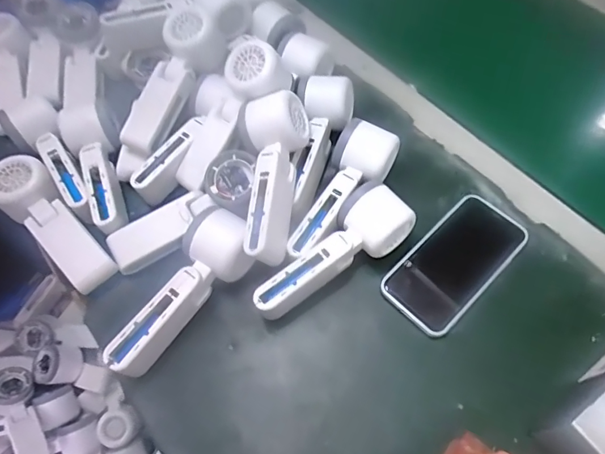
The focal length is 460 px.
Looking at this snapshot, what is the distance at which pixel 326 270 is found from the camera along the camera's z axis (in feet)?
1.343

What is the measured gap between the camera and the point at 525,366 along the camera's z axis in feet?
1.257

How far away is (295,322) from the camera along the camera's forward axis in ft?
1.401

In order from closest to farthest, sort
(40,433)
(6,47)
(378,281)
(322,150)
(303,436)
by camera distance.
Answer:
(303,436)
(378,281)
(322,150)
(6,47)
(40,433)

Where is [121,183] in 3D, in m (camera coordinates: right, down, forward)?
(-0.191, -0.046, 0.488)

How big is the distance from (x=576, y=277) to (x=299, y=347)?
0.860 feet

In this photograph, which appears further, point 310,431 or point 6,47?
point 6,47

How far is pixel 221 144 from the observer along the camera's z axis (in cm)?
45.7

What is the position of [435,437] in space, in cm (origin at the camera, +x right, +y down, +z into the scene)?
(10.8, 17.0, 36.5)

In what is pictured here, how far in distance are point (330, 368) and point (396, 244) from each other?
0.430 ft

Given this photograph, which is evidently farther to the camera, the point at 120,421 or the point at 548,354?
the point at 120,421

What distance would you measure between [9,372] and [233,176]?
0.498 m

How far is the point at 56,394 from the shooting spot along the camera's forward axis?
0.692 metres

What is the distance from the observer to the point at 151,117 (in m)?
0.472

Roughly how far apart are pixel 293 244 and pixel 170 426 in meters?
0.184

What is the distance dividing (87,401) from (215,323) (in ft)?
1.411

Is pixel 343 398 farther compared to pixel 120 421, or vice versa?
pixel 120 421

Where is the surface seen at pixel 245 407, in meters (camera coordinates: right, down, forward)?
(-0.048, 0.155, 0.394)

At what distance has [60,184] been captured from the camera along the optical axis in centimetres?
44.5

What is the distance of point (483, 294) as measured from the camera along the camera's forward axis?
0.408 metres

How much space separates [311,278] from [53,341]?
1.694 ft

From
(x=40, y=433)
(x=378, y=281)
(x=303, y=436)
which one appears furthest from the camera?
(x=40, y=433)

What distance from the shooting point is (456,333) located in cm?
39.5
